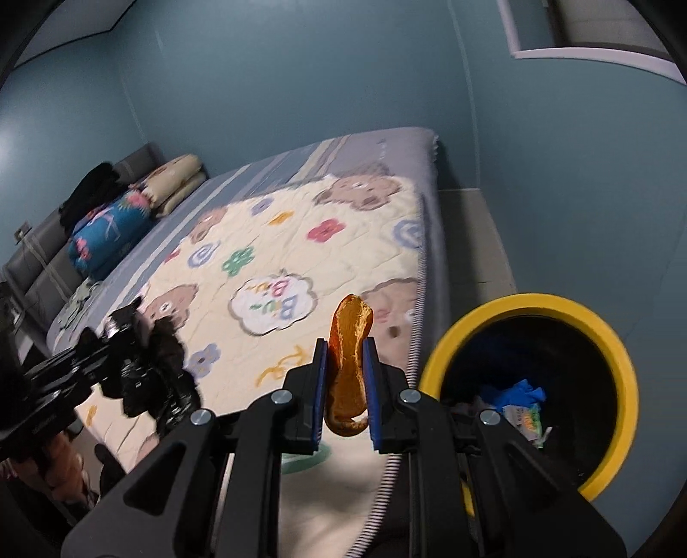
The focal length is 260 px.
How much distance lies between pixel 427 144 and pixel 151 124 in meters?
2.404

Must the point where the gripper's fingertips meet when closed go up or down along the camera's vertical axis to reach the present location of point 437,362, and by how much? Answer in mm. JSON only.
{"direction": "down", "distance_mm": 53}

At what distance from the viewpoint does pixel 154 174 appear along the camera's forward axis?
5.070 ft

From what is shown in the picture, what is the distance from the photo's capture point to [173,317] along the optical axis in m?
0.527

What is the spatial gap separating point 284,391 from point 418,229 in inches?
18.93

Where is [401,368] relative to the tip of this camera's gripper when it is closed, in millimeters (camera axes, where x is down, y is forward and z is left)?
(72, 172, -67)

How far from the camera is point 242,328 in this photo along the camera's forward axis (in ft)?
1.435

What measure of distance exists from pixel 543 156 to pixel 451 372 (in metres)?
0.651

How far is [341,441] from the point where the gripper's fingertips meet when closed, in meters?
0.179

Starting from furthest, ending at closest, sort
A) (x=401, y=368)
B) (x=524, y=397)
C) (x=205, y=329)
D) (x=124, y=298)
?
1. (x=124, y=298)
2. (x=205, y=329)
3. (x=524, y=397)
4. (x=401, y=368)

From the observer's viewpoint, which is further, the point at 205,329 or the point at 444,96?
the point at 444,96

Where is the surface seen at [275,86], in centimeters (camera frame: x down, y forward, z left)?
(-126.7, 136.5, 45.9)

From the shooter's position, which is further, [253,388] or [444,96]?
[444,96]

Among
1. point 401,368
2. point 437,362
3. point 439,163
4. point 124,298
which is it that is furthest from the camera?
point 439,163

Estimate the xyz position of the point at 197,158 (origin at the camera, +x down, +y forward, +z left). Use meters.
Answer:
(-1.005, 1.789, 1.239)

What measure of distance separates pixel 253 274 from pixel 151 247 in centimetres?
101.1

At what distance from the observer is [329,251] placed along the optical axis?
512 millimetres

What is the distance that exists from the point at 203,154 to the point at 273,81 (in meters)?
0.904

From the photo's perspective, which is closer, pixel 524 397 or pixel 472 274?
pixel 524 397

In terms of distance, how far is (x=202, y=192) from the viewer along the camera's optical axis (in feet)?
5.321

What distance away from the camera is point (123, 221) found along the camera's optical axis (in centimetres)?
116.0

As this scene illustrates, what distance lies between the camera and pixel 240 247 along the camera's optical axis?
25.62 inches

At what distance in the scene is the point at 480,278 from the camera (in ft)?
3.358

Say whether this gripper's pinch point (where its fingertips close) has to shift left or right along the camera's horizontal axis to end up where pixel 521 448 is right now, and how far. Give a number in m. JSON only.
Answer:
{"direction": "right", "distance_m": 0.049}

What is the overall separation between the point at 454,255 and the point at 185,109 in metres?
2.257

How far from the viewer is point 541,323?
27.1cm

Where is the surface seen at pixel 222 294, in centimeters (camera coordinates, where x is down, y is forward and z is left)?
(3.6, 53.2, 26.8)
